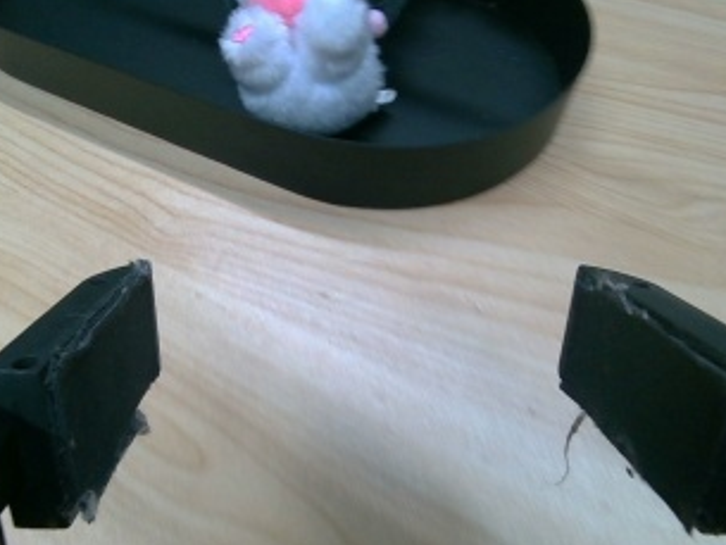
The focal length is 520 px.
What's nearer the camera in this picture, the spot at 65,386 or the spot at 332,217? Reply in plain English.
Of the spot at 65,386 and the spot at 332,217, the one in front from the camera's view is the spot at 65,386.
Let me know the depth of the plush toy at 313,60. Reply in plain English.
The distance between the camera and the plush toy at 313,60 comes out to 0.177 metres.
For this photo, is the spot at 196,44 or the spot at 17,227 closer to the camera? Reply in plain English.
When the spot at 196,44 and the spot at 17,227 are compared by distance to the camera, the closer is the spot at 17,227.
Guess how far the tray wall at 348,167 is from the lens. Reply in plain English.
The range from the camera to the tray wall at 348,167 is 0.169 metres.
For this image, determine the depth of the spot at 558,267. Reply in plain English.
From the viewpoint of this photo, the spot at 558,267 is 0.175 metres away.
